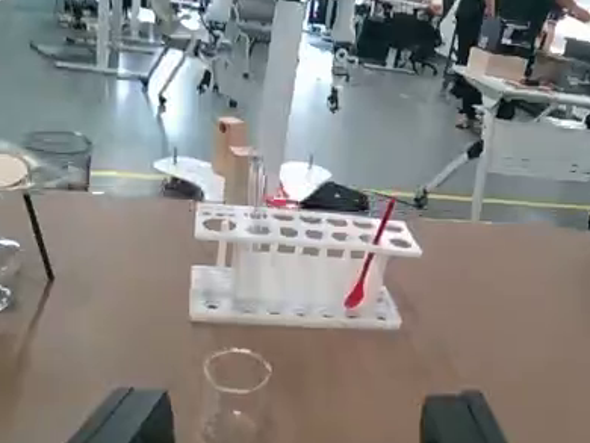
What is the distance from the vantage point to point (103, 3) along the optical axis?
429.0cm

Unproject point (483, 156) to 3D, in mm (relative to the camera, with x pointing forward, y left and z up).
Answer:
(2600, -856, 295)

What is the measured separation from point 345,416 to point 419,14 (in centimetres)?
675.9

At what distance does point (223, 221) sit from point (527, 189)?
3383 mm

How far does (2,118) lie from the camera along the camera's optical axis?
3.228m

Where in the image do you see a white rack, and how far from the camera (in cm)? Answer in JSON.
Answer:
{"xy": [301, 265], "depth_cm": 58.2}

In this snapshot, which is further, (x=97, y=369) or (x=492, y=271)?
(x=492, y=271)

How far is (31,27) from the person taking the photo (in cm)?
556.8

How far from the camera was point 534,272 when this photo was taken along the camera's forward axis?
0.797m

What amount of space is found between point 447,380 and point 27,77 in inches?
163.51

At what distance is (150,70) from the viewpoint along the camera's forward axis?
465.9cm

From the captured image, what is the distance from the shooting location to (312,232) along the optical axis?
582 millimetres

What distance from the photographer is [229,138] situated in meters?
2.503

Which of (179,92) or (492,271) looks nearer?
(492,271)

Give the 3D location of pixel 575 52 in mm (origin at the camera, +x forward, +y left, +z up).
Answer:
(2764, -1378, 834)

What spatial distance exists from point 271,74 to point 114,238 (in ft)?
5.625

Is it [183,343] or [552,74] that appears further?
[552,74]

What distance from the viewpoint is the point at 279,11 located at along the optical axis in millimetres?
2205
